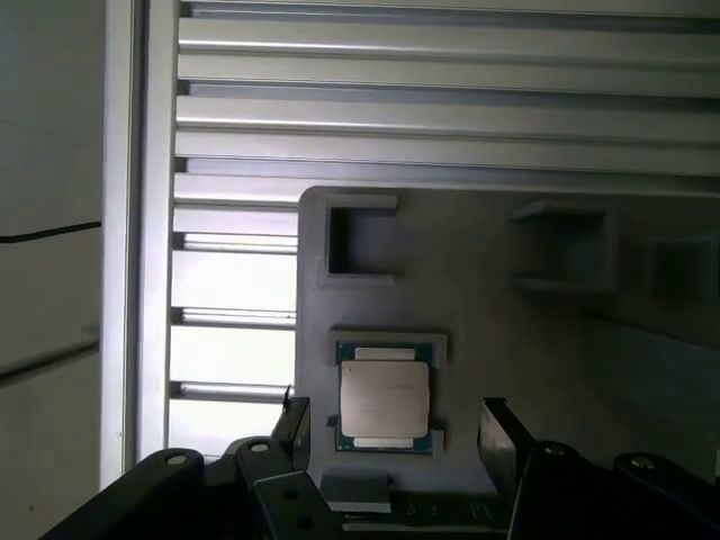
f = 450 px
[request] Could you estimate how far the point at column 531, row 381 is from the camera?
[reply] 226 mm
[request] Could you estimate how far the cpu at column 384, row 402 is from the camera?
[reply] 212 mm
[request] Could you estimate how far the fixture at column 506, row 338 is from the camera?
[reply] 225 mm
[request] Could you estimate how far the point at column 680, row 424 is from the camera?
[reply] 151 mm
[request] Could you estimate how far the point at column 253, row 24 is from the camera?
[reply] 227 mm
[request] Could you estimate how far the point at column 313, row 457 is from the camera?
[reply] 227 mm
